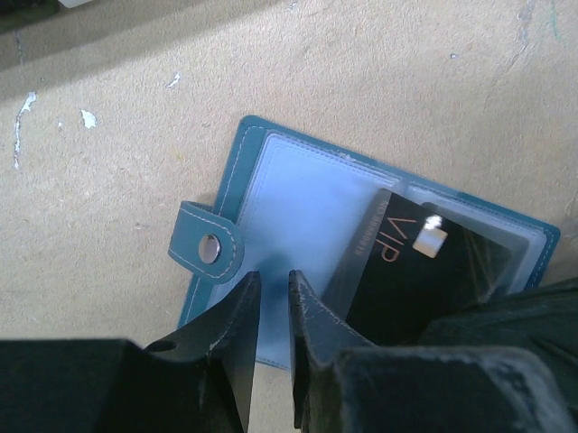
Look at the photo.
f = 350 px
Find which of pixel 538,332 and the black credit card marked VIP seen at 406,271 lies farther from the camera. Use a full sentence. Answer: Of the two, pixel 538,332 and the black credit card marked VIP seen at 406,271, the farther is the black credit card marked VIP seen at 406,271.
depth of pixel 170,97
Tell me briefly. Answer: The camera depth at pixel 170,97 is 13.9 cm.
Calculate the distance from the black credit card marked VIP seen at 406,271 to pixel 389,256. Use a full sentence. Answer: The Euclidean distance from the black credit card marked VIP seen at 406,271 to pixel 389,256 measures 1.0 cm.
Let me know the depth of pixel 342,113. Tell me briefly. Answer: Pixel 342,113 lies at roughly 14.9 cm from the camera.
Estimate the distance from the camera to pixel 409,166. Tell me briefly. Answer: The distance from the camera to pixel 409,166 is 15.6 cm.
How far does the camera sit from pixel 278,283? Tell me briefly. Answer: The camera depth at pixel 278,283 is 15.5 cm.
Based on this photo, what's the distance between pixel 342,113 and pixel 538,332? Tell me briefly. Answer: From pixel 342,113 to pixel 538,332 it is 10.7 cm.
i need the depth for pixel 389,256
Tell me briefly. Answer: From the lens, pixel 389,256 is about 15.0 cm away.
